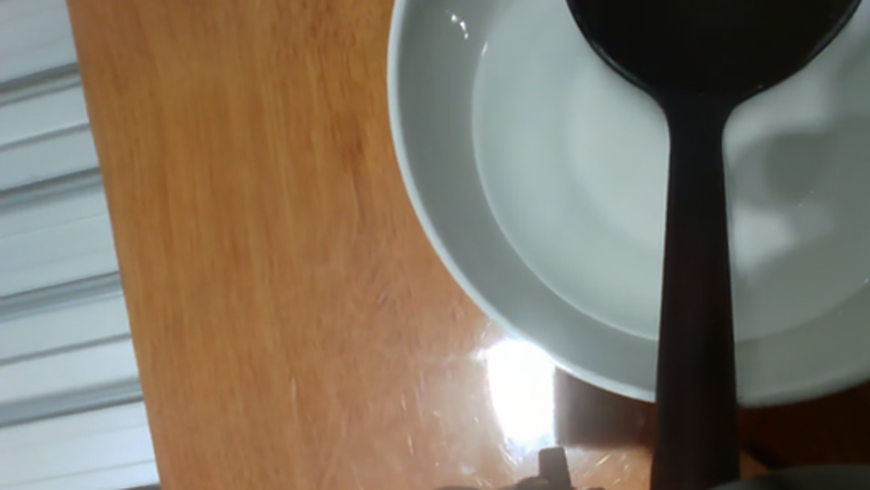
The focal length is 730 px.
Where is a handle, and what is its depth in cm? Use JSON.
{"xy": [696, 386], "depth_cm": 17.7}
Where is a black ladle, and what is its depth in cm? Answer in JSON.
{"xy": [703, 50], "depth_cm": 23.5}
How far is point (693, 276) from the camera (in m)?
0.195
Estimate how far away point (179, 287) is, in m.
0.299
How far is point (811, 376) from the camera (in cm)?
18.7
